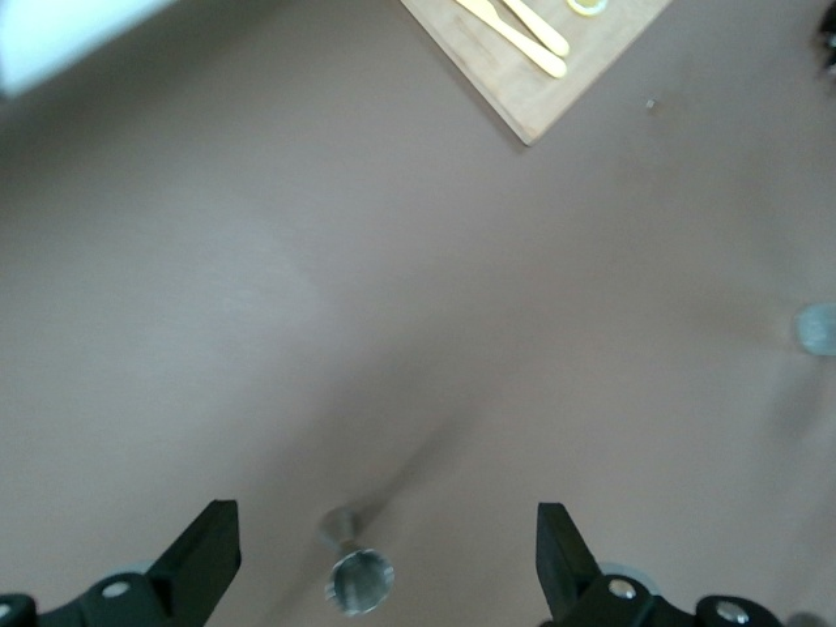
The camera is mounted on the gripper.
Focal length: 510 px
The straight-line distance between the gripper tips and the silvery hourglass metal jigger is 27.5 cm.
